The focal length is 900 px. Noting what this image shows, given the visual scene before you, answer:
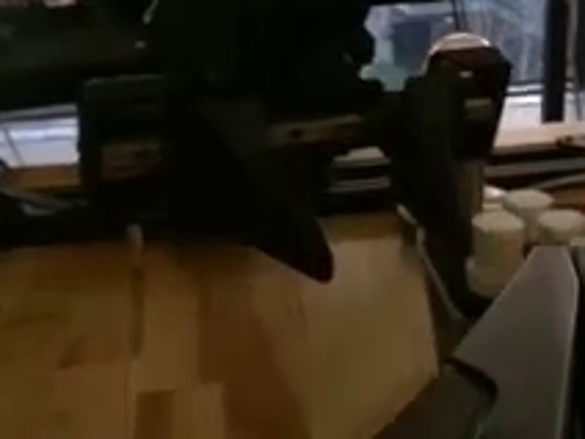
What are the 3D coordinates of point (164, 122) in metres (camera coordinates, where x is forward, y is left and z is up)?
(0.355, 0.046, 0.037)

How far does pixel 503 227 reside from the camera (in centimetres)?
46.0

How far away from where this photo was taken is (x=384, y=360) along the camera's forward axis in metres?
0.541

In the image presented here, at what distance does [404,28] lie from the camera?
3.558 metres

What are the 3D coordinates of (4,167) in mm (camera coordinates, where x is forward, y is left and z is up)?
(875, 250, 50)

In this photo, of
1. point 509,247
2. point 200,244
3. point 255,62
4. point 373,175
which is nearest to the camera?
point 255,62

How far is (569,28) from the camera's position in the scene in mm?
2523

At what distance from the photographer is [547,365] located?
0.072 m

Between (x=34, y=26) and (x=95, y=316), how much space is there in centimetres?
56.3

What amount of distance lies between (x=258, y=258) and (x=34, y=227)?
172 mm

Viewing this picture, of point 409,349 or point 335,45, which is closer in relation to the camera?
point 335,45

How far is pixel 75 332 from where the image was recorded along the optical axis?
1.979 ft

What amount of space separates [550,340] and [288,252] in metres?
0.263

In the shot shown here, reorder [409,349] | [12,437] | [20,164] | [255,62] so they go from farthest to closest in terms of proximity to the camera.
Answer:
[20,164] > [409,349] > [12,437] > [255,62]

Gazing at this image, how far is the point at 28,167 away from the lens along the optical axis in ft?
2.875

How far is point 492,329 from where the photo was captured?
80mm

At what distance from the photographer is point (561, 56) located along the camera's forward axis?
8.393 feet

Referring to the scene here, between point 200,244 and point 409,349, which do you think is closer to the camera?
point 409,349

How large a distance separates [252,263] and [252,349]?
4.65 inches

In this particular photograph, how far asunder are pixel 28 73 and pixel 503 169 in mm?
525

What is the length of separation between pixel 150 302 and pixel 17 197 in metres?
0.165

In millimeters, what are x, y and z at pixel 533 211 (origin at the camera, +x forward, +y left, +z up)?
(472, -130, 3)

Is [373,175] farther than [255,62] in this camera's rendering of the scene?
Yes
